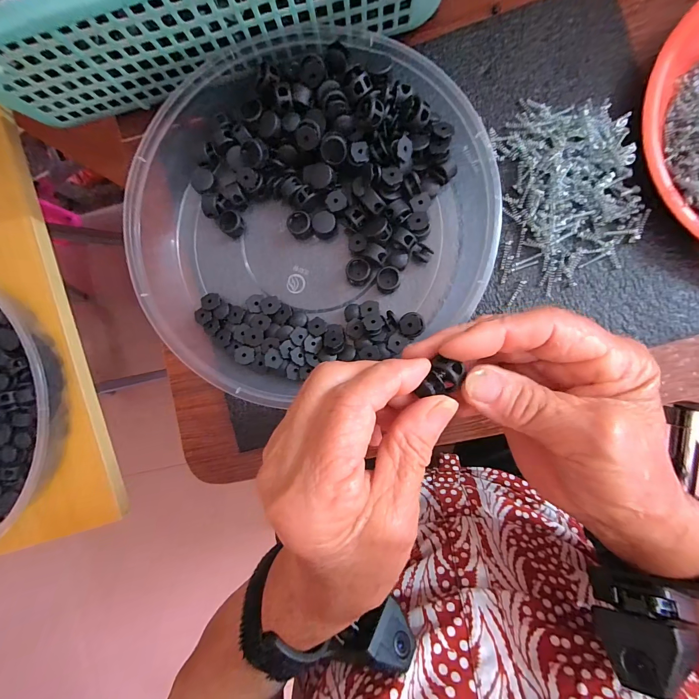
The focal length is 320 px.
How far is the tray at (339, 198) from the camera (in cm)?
22.0
